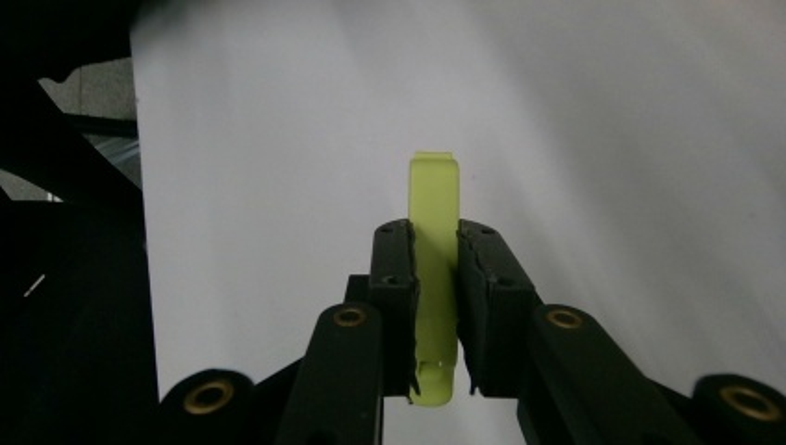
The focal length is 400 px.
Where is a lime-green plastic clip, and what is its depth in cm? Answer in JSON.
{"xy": [432, 165], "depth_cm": 9.6}
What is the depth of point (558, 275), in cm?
15.9
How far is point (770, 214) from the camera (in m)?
0.146
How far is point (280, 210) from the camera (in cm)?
20.6
